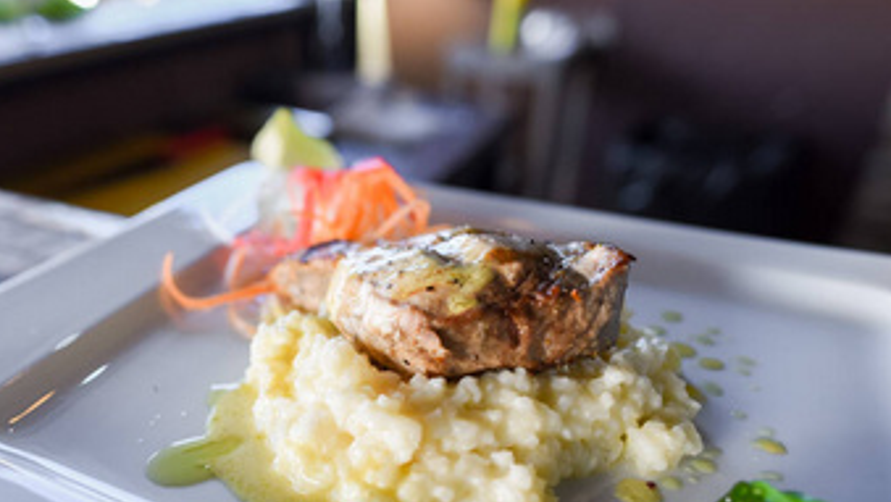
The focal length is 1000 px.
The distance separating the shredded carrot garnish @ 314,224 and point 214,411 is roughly 9.2 centimetres.
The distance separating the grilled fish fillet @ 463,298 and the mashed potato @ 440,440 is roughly 3.7 centimetres.
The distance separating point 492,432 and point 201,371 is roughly 9.2 centimetres.
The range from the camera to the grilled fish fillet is 24.3 centimetres.
